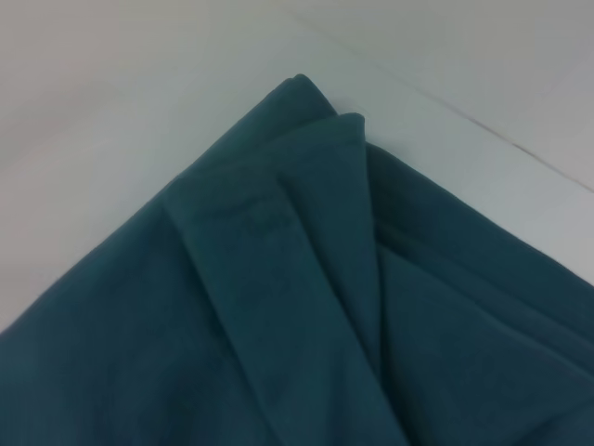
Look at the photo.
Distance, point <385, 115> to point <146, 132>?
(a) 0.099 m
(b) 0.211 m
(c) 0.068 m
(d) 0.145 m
(d) 0.145 m

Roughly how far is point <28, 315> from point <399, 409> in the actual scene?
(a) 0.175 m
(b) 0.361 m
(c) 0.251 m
(a) 0.175 m

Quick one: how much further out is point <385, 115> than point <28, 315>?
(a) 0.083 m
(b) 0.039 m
(a) 0.083 m

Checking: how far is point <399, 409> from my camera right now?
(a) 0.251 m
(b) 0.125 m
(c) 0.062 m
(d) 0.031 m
(a) 0.251 m

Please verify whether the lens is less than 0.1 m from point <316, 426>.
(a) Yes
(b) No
(b) No

